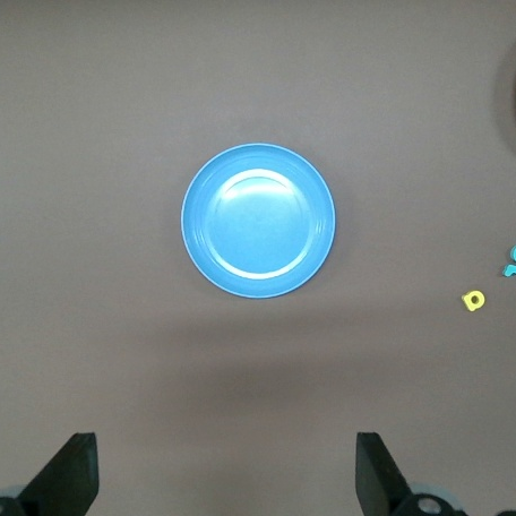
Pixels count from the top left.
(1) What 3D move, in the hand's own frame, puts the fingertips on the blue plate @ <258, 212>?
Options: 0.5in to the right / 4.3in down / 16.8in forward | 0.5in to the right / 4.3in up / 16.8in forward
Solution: 0.5in to the right / 4.3in up / 16.8in forward
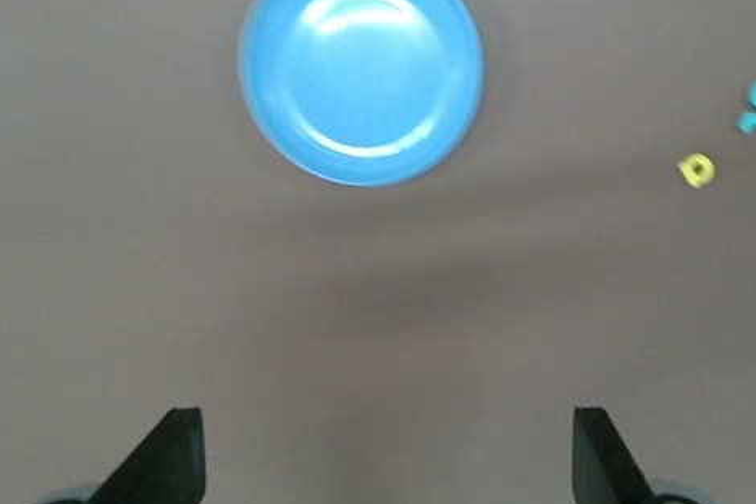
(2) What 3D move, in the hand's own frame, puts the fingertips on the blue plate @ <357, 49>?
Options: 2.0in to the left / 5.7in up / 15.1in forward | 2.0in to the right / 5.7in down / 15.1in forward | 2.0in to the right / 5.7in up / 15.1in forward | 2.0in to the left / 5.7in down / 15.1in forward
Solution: 2.0in to the left / 5.7in up / 15.1in forward
